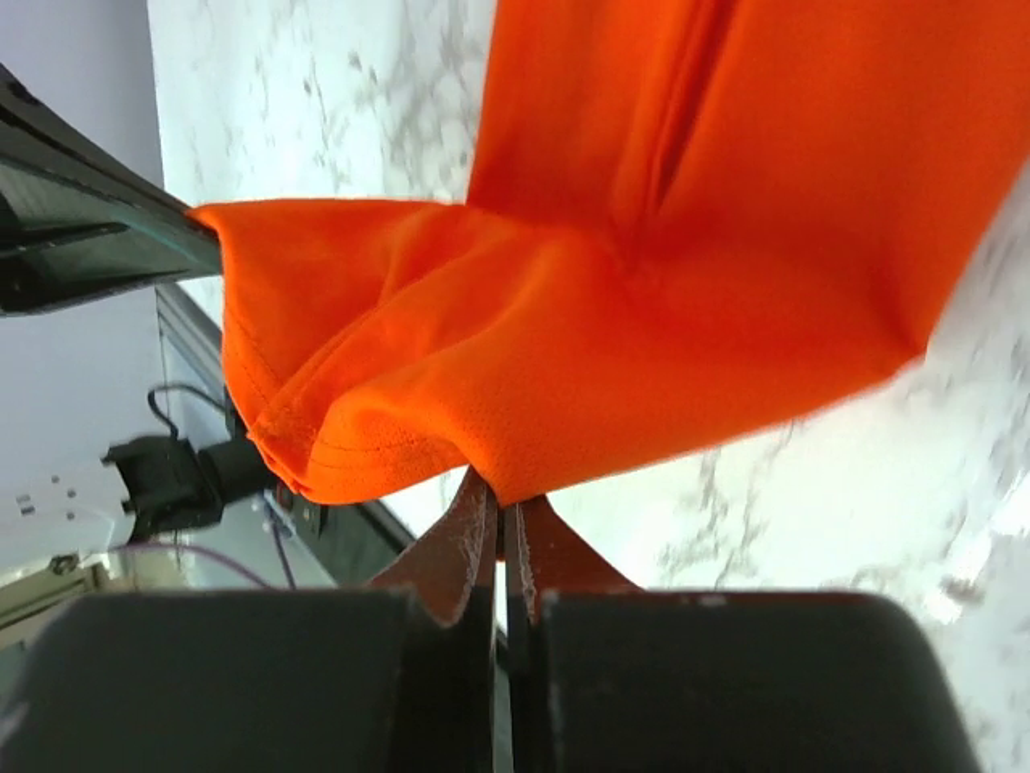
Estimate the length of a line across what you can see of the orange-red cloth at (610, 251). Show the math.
Physical size ≈ 24.0 cm
Edge pixels: (224, 251), (971, 251)
Apparent size = 971 - 224 = 747 px
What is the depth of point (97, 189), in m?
0.21
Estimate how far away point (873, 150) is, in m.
0.20
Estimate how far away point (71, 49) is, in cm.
59.7
